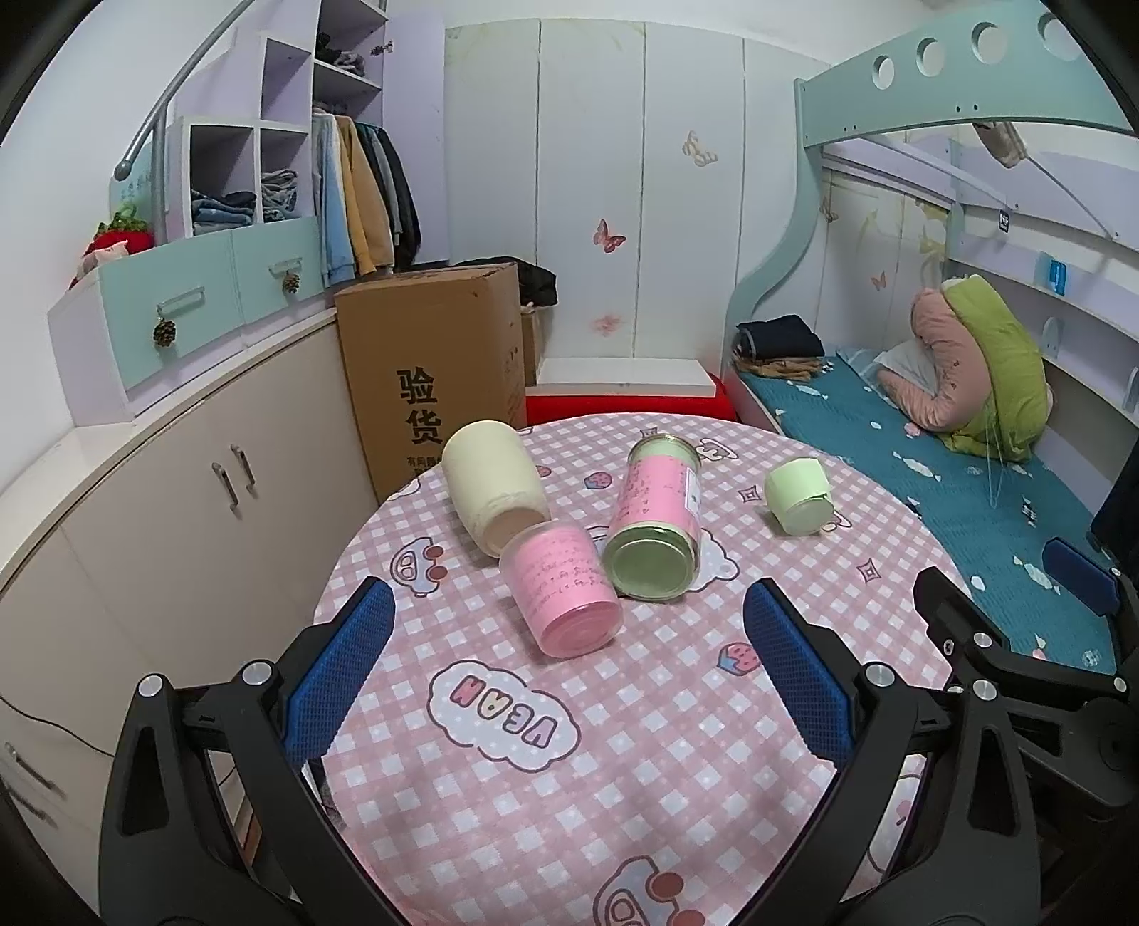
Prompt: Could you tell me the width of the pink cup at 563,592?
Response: 5.6 centimeters

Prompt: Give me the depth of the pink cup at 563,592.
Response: 24.2 centimeters

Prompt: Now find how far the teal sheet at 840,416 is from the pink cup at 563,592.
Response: 130.3 centimeters

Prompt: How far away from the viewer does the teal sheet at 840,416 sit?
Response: 119.4 centimeters

